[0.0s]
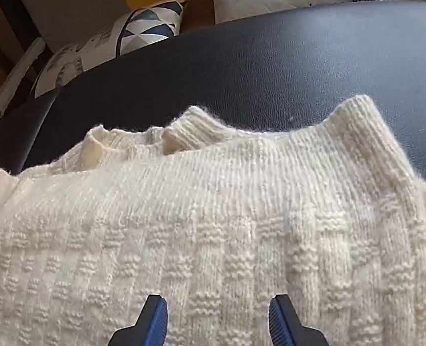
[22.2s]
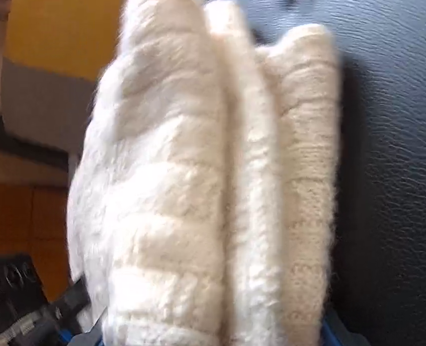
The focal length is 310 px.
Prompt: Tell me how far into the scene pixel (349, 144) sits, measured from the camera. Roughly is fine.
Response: 11cm

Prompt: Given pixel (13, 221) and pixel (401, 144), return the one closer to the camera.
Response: pixel (401, 144)

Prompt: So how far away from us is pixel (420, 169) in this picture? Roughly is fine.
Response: 8cm

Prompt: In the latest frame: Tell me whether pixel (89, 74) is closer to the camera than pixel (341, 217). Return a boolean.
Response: false

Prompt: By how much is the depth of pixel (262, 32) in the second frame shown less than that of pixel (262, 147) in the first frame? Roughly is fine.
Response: 7cm

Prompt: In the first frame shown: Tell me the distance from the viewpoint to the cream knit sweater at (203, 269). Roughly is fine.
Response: 18cm

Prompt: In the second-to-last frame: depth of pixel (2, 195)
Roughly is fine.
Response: 30cm

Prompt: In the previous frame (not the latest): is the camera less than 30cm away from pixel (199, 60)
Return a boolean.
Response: false

